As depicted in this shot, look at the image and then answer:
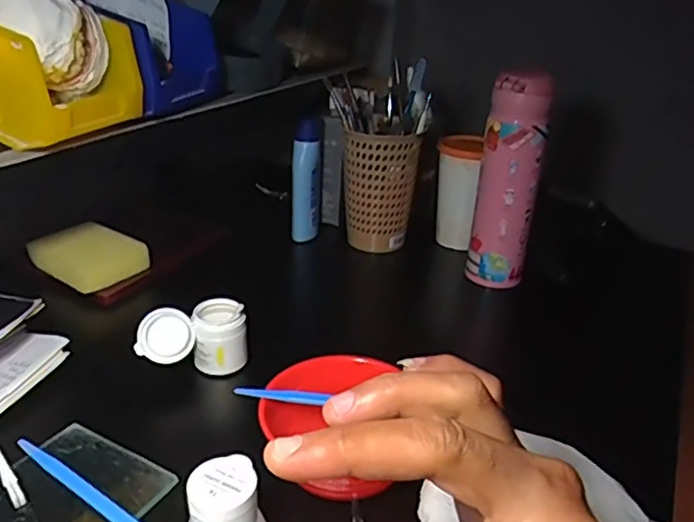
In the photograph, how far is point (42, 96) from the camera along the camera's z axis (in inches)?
16.61

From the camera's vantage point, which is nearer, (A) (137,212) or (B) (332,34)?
(A) (137,212)

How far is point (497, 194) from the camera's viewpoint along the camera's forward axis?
2.049ft

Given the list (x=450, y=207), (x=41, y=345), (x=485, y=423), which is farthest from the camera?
(x=450, y=207)

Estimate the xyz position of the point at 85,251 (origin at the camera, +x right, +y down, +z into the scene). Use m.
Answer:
(-0.268, -0.010, 0.632)

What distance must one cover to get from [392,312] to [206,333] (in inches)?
12.99

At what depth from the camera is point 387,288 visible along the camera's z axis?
77.6 cm

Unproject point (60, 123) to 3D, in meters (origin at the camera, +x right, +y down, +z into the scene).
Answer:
(-0.202, -0.097, 0.435)

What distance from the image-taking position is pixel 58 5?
1.403 feet

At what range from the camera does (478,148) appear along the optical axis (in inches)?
26.53

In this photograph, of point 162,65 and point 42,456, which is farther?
point 162,65

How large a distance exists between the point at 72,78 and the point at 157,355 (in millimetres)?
216

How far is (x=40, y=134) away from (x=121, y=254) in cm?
21.5

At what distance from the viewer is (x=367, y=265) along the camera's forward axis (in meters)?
0.782

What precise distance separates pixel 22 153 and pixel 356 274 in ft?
1.430

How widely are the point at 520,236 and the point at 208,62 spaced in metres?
0.352

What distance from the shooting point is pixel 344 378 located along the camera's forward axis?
0.442 m

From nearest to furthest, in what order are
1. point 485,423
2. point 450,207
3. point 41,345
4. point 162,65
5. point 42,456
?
point 485,423, point 42,456, point 41,345, point 162,65, point 450,207

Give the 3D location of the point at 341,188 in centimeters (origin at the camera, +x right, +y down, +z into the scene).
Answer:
(-0.7, -9.0, 77.0)

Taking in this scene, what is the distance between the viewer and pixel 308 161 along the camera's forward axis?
2.329 ft

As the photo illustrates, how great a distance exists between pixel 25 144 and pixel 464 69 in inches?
36.55

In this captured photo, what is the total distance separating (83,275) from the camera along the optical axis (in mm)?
604
